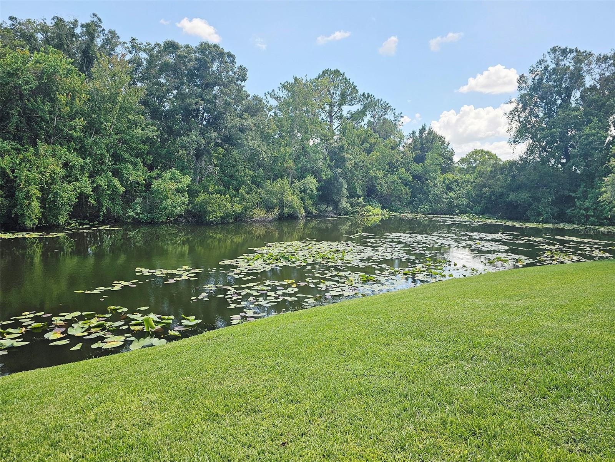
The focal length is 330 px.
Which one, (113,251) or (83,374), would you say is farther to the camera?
(113,251)

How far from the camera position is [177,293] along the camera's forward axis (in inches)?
345

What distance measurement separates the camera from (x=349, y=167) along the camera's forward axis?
42344 millimetres

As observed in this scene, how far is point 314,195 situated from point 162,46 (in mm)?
20257

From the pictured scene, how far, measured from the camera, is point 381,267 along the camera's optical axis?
40.0ft

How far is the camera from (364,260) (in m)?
13.2

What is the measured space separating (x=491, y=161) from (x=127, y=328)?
47549mm

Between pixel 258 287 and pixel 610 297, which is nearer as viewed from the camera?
pixel 610 297

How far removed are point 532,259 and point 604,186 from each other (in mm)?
20271

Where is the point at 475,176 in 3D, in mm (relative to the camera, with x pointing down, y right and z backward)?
(-7827, 24143, -47844)

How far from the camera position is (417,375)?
3.54 meters

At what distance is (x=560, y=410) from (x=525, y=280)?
5997 mm

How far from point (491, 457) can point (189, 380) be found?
297 centimetres

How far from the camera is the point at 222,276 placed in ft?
34.5

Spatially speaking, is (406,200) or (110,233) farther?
(406,200)

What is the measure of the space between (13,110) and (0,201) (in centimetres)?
577

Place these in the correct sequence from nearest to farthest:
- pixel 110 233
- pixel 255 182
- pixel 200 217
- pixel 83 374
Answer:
pixel 83 374
pixel 110 233
pixel 200 217
pixel 255 182

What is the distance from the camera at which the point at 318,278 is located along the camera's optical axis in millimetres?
10492

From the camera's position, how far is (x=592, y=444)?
8.22ft

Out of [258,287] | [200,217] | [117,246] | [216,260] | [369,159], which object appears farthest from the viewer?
[369,159]

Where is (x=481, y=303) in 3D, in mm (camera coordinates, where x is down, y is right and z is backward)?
(1297, 3105, -5922)

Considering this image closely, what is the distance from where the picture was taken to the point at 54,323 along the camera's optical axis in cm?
659

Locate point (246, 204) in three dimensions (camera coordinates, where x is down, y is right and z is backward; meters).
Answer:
(-2.38, -5.40, -29.64)
